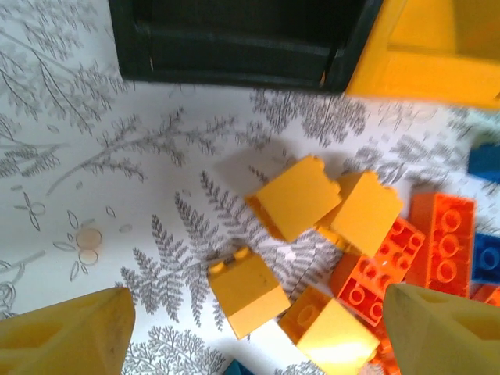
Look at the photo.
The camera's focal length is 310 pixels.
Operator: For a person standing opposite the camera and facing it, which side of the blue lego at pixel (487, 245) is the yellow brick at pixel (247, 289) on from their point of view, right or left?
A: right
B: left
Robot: A
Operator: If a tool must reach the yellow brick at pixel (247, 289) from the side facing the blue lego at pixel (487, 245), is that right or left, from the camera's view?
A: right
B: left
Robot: A
